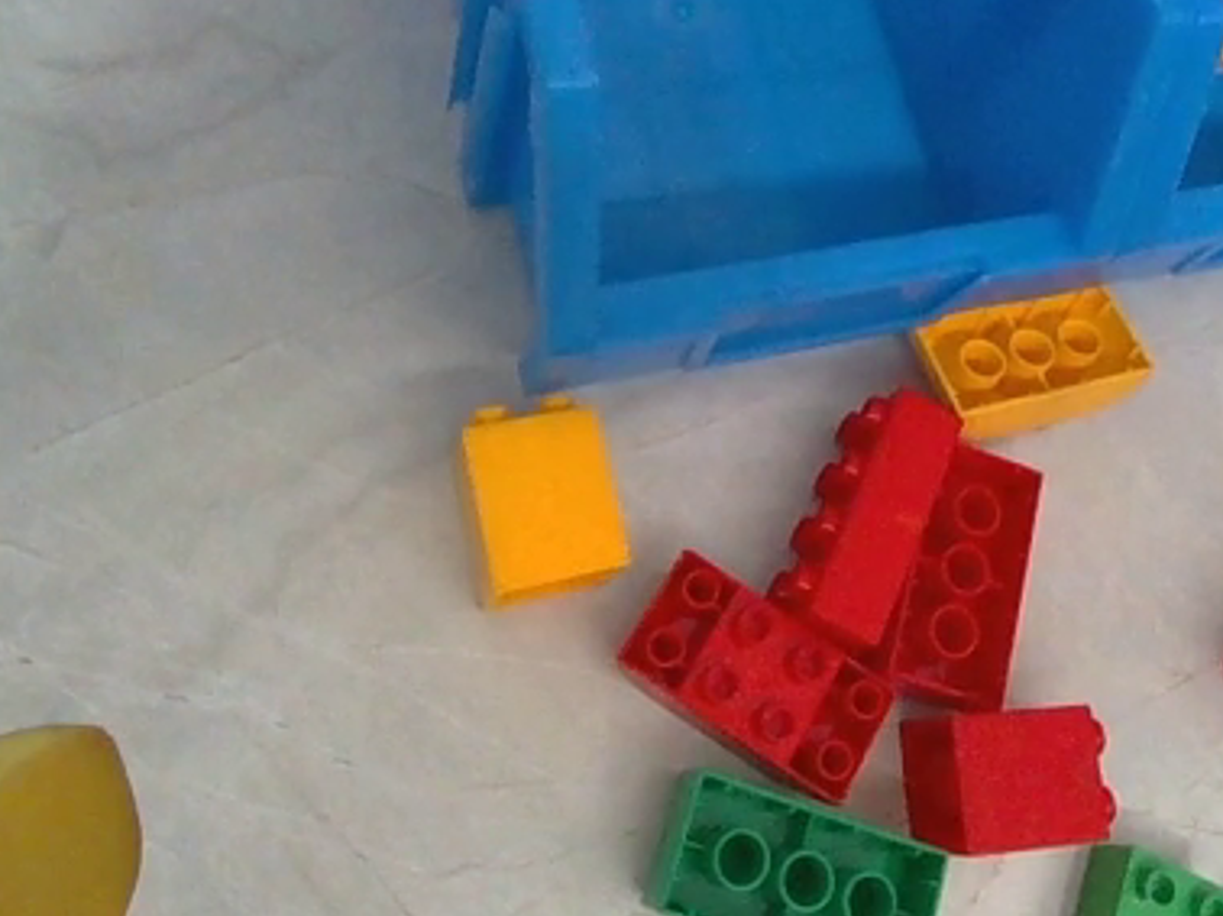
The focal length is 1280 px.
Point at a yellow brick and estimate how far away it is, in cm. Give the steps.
Position in the image: (532, 470)
Edge pixels: (525, 414), (559, 589)
Apparent span = √((559 − 525)² + (589 − 414)²) = 178 px
Real span ≈ 4.0 cm
Distance from the camera = focal length × real span / apparent span = 1280 × 4.0 / 178 = 28.8 cm
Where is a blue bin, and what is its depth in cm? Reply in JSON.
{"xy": [842, 33], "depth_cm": 39.3}
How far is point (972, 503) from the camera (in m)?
0.335
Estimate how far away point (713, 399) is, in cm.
34.3
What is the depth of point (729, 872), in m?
0.288
